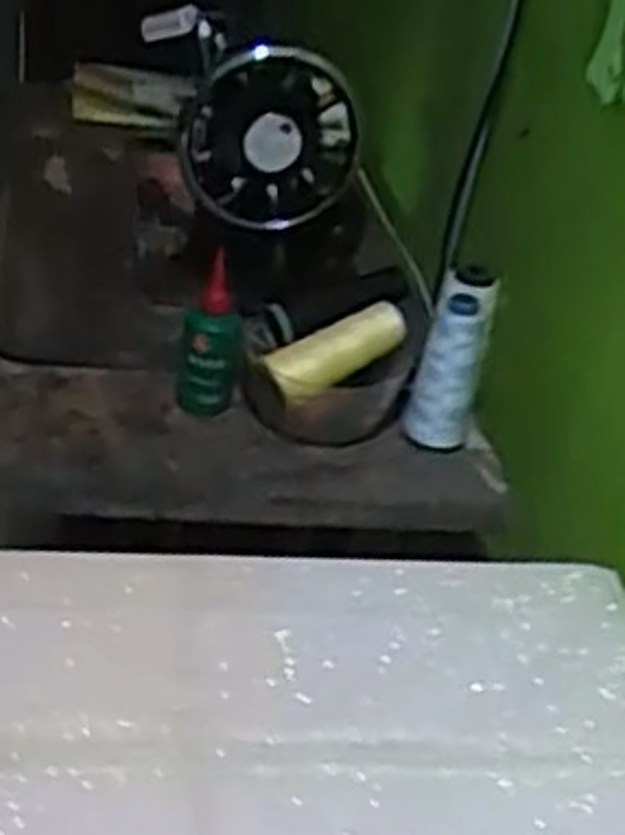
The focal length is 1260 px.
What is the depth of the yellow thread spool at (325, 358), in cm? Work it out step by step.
Edges: (272, 381), (405, 319)
True size ≈ 10.7 cm
Apparent size = √((405 − 272)² + (381 − 319)²) = 147 px
Depth = focal length × true size / apparent size = 1260 × 10.7 / 147 = 91.7 cm
